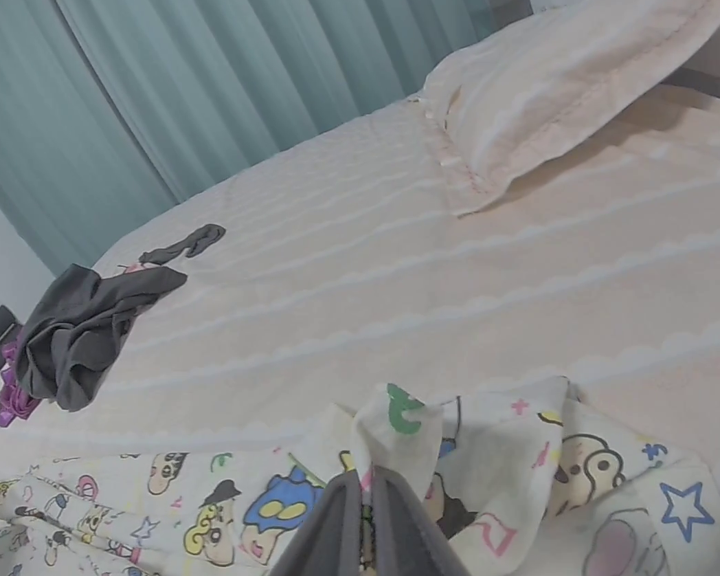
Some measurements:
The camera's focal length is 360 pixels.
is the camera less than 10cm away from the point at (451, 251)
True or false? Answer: False.
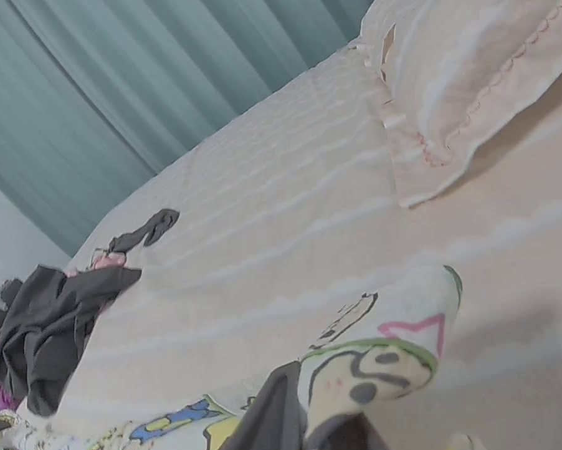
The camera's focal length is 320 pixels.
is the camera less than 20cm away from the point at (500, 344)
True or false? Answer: True.
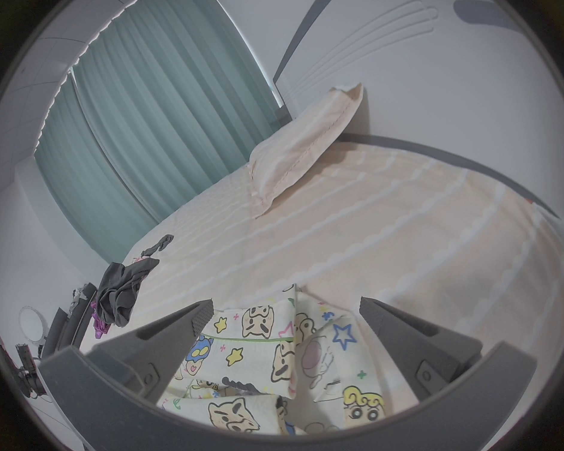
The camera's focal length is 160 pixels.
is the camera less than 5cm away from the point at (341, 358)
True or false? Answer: False.
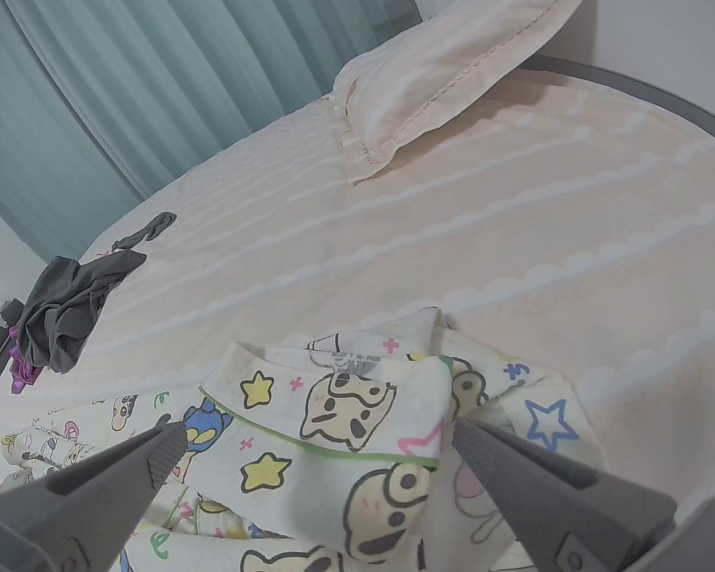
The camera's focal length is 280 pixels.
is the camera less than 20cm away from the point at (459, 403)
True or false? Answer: True.
